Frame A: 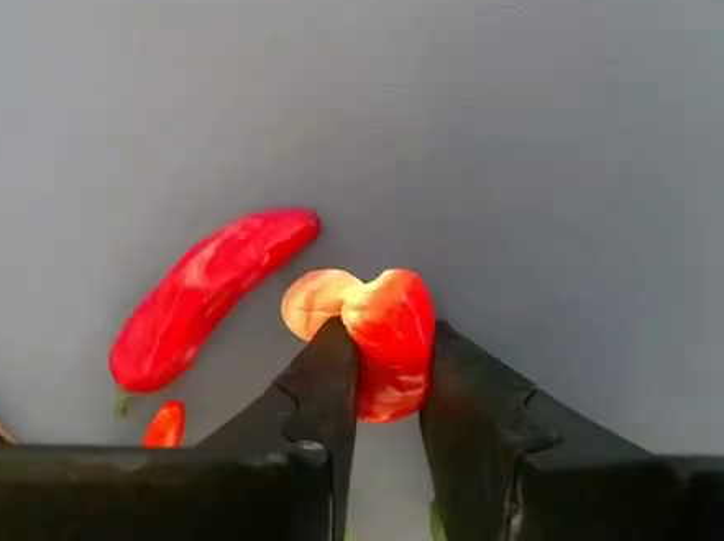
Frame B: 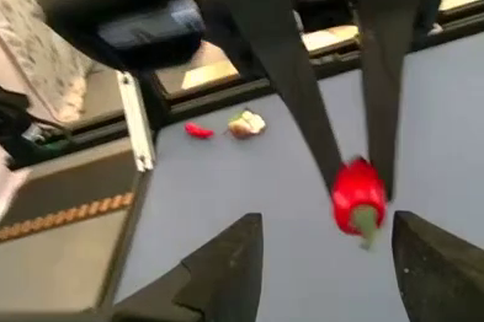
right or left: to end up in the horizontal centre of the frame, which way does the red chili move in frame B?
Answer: Left
